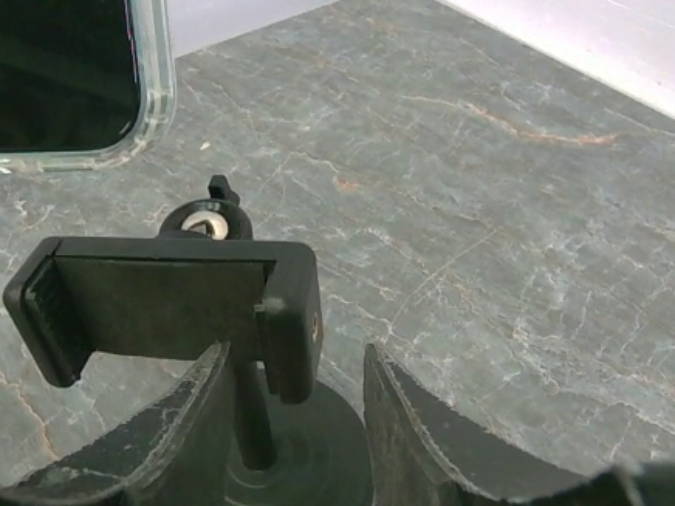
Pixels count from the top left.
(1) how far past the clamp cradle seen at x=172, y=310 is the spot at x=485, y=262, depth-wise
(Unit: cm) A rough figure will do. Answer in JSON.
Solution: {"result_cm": 24}
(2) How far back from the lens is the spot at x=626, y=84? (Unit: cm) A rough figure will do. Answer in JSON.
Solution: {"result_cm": 55}
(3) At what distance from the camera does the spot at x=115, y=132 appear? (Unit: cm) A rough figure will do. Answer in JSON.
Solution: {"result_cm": 11}
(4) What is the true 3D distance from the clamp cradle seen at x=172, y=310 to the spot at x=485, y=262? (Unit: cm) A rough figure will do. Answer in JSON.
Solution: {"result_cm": 28}
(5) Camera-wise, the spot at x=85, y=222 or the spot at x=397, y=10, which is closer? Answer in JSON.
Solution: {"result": "spot at x=85, y=222"}
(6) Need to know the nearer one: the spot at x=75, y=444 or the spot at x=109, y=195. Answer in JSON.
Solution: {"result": "spot at x=75, y=444"}
